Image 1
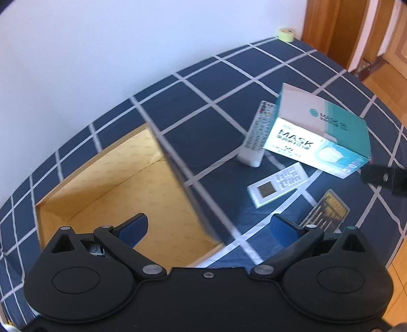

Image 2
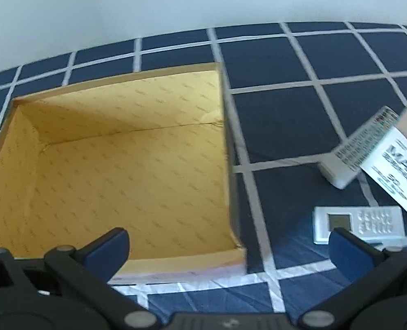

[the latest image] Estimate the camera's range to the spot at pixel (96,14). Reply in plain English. The z-distance from the camera to the spot at pixel (96,14) is 56.4 centimetres.
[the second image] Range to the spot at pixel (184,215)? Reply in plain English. The spot at pixel (184,215) is at a depth of 39.1 centimetres.
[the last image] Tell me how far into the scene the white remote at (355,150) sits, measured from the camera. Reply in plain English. The white remote at (355,150) sits 39.1 centimetres from the camera.
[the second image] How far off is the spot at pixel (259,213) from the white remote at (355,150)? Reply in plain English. The distance of the white remote at (355,150) from the spot at pixel (259,213) is about 16.2 centimetres.
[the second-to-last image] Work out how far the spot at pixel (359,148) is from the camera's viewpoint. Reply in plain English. The spot at pixel (359,148) lies at roughly 26.7 centimetres from the camera.
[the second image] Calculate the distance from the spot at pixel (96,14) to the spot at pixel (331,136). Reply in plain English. The spot at pixel (96,14) and the spot at pixel (331,136) are 52.1 centimetres apart.
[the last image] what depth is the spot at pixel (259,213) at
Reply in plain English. From where the picture was taken, the spot at pixel (259,213) is about 39.0 centimetres away.
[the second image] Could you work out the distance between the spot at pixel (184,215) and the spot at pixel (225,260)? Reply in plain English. distance from the spot at pixel (184,215) to the spot at pixel (225,260) is roughly 13.1 centimetres
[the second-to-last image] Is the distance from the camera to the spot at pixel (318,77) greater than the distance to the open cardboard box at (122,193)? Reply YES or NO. YES
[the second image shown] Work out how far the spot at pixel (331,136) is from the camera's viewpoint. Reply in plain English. The spot at pixel (331,136) is at a depth of 43.8 centimetres.
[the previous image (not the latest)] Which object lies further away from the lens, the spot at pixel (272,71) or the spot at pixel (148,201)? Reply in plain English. Comparing the spot at pixel (148,201) and the spot at pixel (272,71), the more distant object is the spot at pixel (272,71).
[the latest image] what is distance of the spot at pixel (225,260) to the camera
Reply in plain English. The camera is separated from the spot at pixel (225,260) by 27.1 centimetres.
